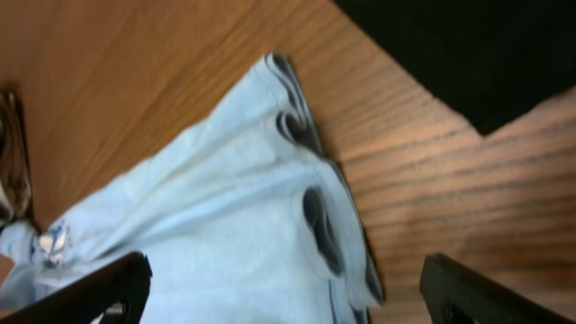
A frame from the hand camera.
**Question:** For this image, is the point at (539, 103) less than 0.22 metres away from the camera? Write 1 for yes and 0 for no.
**Answer:** 1

**Question:** Along the optical axis, what's the offset from the point at (410, 248) to the point at (250, 19)?
**Answer:** 0.061 metres

**Question:** What's the camera-distance offset of the point at (31, 220) beyond the point at (489, 133)?
**Answer:** 0.424 metres

